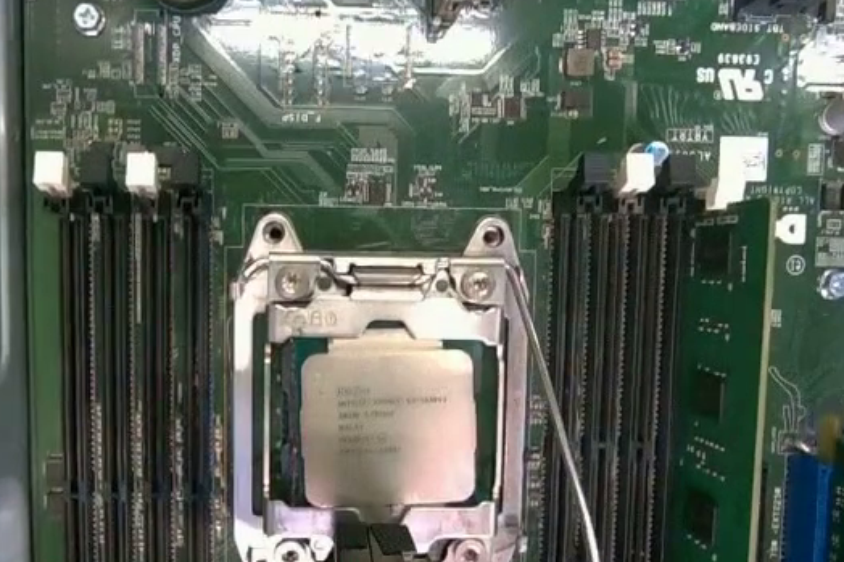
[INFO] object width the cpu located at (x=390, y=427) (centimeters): 4
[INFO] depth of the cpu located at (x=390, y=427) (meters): 0.16
